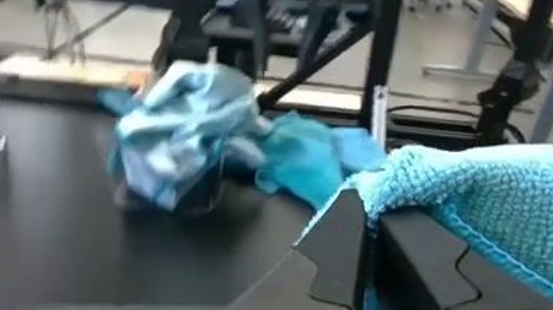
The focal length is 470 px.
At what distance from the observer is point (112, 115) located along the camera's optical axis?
0.877 m

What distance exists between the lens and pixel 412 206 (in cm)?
9.4

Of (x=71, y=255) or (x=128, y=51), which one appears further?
(x=128, y=51)

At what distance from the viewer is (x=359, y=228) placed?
0.083 meters

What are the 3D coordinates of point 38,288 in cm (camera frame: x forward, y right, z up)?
(54.5, -25.6, -14.5)

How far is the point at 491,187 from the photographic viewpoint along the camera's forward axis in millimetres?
99

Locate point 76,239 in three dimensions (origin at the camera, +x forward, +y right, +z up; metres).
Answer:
(0.612, -0.244, -0.104)

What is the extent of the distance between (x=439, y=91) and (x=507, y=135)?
247.1 cm

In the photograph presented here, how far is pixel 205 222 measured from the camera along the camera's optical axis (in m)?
0.651

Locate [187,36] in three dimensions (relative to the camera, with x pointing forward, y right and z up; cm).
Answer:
(81.0, -14.9, 20.2)

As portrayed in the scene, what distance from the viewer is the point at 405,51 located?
384.0cm

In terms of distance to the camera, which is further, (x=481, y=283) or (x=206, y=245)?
(x=206, y=245)

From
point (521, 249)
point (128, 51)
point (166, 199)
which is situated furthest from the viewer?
point (128, 51)

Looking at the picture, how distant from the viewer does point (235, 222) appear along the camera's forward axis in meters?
0.653

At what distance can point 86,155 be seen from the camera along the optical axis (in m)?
0.767

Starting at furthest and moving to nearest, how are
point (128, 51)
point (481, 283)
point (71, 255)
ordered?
1. point (128, 51)
2. point (71, 255)
3. point (481, 283)

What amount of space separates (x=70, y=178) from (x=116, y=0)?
1.908ft

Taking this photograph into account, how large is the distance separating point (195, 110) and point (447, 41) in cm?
400.3

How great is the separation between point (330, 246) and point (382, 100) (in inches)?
30.50

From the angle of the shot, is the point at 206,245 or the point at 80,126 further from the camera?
the point at 80,126

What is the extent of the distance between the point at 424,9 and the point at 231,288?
4.813 m

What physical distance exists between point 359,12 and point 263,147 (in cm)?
29.6

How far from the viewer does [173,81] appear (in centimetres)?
67.7
